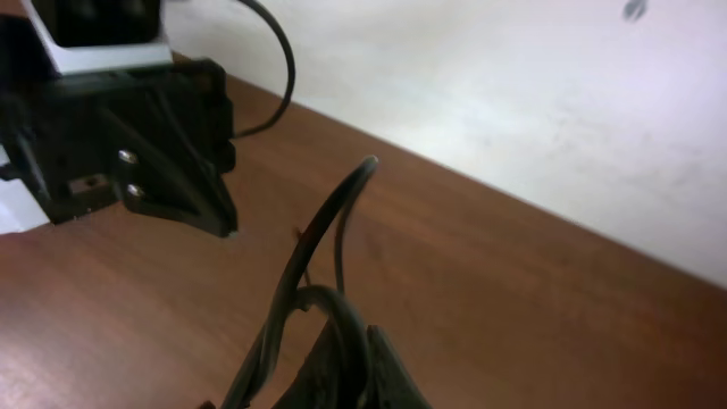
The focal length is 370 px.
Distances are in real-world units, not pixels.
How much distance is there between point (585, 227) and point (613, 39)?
325 millimetres

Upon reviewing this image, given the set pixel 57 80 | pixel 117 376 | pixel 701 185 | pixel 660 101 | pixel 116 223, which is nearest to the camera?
pixel 57 80

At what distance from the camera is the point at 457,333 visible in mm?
514

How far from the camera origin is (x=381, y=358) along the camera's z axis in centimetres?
7.1

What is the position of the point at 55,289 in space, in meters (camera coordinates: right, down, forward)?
(-0.472, 0.132, 0.564)

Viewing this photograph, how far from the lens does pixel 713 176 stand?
408 mm

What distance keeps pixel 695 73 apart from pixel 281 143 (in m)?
0.57

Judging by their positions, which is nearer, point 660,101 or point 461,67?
point 660,101

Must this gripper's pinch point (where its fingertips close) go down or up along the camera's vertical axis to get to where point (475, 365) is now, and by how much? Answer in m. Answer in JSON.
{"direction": "down", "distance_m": 0.182}

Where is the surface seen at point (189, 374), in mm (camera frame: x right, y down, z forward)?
(-234, 233, 500)

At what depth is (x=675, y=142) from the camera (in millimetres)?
398

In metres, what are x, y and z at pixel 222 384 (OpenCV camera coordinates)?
(-0.186, 0.243, 0.493)

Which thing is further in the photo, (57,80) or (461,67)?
(461,67)

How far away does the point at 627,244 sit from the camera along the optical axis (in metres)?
0.56

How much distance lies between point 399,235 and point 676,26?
40.1 centimetres

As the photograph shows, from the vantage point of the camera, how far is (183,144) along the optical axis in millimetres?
170

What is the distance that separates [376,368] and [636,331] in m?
0.60

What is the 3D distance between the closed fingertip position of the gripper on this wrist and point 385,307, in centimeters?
45.7

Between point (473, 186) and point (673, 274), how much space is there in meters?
0.32

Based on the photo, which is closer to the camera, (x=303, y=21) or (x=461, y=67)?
(x=461, y=67)

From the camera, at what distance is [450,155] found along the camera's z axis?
2.008 feet

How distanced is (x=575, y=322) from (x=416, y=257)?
0.24 meters

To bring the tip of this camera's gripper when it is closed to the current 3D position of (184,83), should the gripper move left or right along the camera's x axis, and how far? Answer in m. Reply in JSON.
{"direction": "left", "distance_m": 0.090}

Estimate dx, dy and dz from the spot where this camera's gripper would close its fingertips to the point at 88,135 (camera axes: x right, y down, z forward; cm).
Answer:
(-13.1, -6.8, 8.1)

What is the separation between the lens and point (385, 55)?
512 mm

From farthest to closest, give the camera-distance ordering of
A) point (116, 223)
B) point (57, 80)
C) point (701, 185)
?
point (116, 223), point (701, 185), point (57, 80)

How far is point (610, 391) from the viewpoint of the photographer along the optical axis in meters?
0.47
